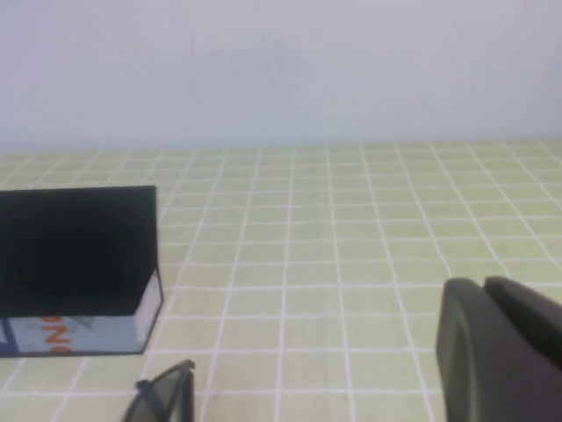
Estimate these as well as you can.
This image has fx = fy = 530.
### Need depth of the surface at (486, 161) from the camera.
68.1 cm.

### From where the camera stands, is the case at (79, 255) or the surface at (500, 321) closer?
The surface at (500, 321).

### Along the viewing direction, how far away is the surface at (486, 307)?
9.9 cm.

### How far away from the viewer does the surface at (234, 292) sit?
45.2 cm.

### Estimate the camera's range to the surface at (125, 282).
41.2 cm.

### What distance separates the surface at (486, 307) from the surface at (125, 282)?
35.1 cm.

